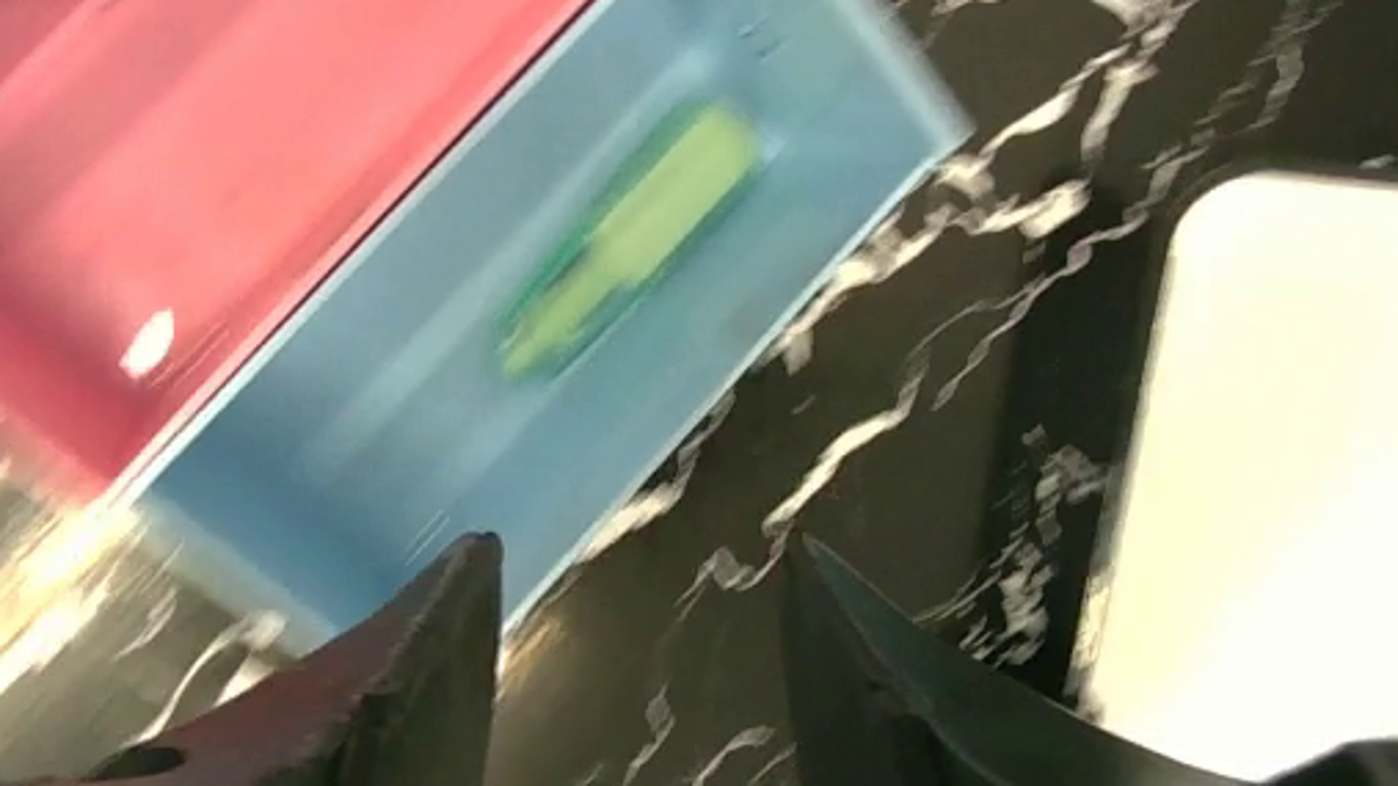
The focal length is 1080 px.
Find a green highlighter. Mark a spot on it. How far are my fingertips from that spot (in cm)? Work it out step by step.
Where the fingertips would meet: pixel (634, 563), depth ≈ 14.9 cm
Green highlighter: pixel (696, 164), depth ≈ 27.0 cm
Ahead = object depth - fingertip depth = 27.0 - 14.9 = 12.1 cm
Right of the fingertips ≈ 1.4 cm
Down from the fingertips ≈ -8.4 cm
Distance = sqrt(ahead^2 + right^2 + down^2) = sqrt(12.1^2 + 1.4^2 + (-8.4)^2) = 14.8 cm
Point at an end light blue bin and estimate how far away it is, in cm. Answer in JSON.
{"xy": [376, 437], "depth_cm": 27.1}
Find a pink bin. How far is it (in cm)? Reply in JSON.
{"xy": [81, 175], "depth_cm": 24.0}
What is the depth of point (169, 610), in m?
0.266
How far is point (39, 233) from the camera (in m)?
0.239
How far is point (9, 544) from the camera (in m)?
0.252
